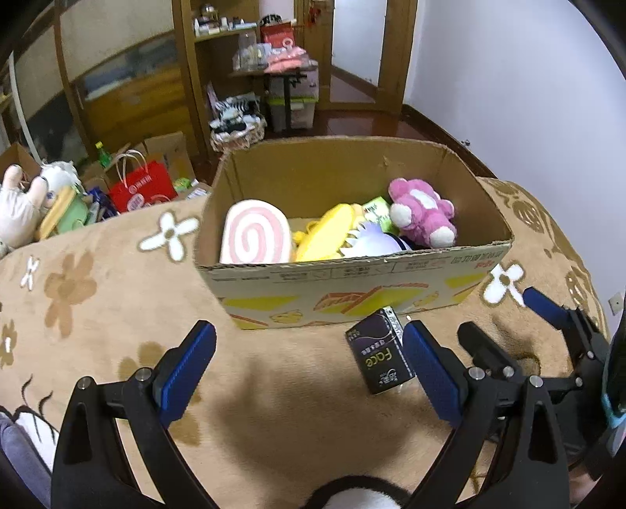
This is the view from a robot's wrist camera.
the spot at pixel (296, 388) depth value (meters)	0.185
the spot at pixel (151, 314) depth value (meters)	0.220
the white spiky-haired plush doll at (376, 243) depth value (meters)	0.195
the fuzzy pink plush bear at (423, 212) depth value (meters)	0.194
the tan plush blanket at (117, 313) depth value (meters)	0.217
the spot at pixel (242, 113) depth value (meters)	0.995
